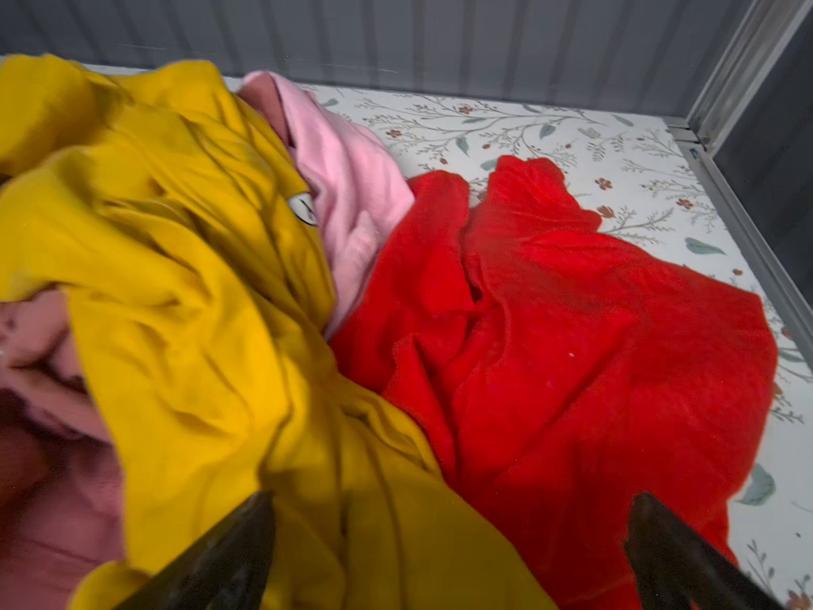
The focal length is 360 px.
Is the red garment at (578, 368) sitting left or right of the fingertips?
Right, judging by the image.

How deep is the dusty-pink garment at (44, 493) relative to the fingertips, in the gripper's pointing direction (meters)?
Still 0.027 meters.

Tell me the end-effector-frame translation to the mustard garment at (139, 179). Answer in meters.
It's 0.127 meters left, 0.066 meters up and 0.093 meters forward in the gripper's frame.

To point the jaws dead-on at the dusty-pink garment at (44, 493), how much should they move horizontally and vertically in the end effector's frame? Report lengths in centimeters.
Go 14.8 centimeters left and 2.7 centimeters down.

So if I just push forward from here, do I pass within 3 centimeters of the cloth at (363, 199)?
no

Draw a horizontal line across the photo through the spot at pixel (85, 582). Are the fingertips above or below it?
The fingertips appear above the spot at pixel (85, 582) in the photo.

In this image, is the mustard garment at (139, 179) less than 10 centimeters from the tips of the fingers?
no

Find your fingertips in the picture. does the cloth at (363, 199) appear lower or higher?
The cloth at (363, 199) is higher in the picture.

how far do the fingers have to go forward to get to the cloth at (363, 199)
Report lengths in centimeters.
Close to 17.8 centimeters.

